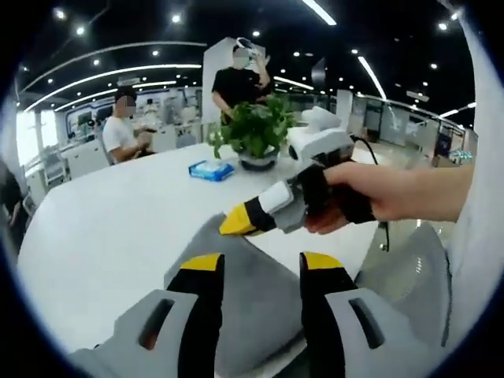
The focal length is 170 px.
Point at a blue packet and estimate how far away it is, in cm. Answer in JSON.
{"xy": [212, 169], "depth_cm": 62.4}
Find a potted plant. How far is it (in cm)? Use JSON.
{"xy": [256, 129], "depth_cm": 60.7}
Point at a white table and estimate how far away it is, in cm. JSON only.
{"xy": [118, 228], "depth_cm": 32.6}
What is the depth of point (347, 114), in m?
4.61
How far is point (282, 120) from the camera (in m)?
0.64
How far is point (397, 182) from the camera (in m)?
0.12
